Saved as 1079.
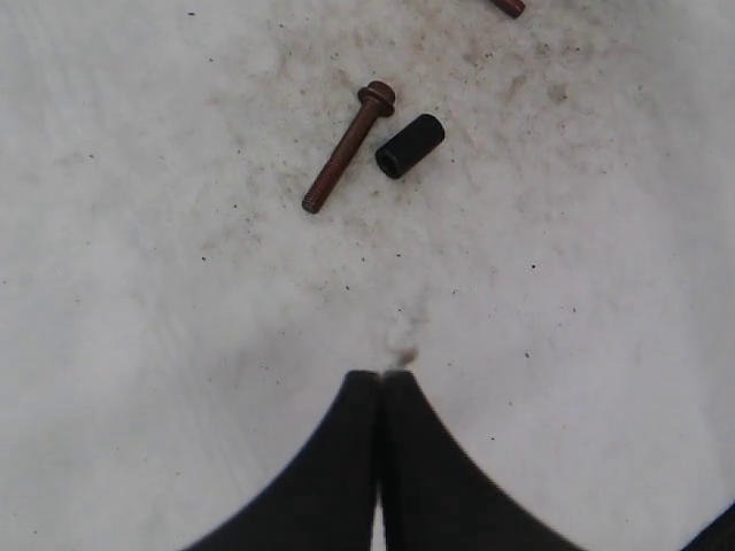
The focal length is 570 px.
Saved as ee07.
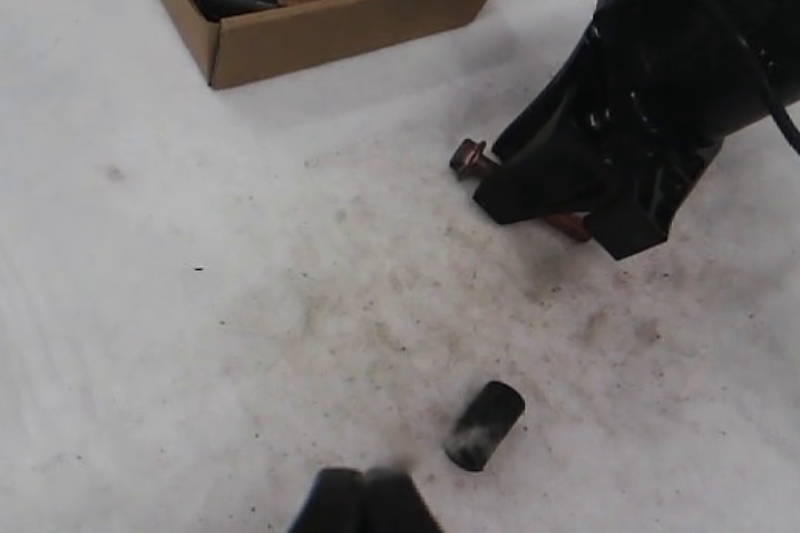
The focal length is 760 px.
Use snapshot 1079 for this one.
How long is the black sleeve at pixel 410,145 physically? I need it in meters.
0.038 m.
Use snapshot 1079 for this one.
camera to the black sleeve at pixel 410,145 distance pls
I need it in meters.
Roughly 0.278 m from the viewpoint.
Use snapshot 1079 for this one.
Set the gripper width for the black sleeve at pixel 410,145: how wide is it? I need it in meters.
0.017 m
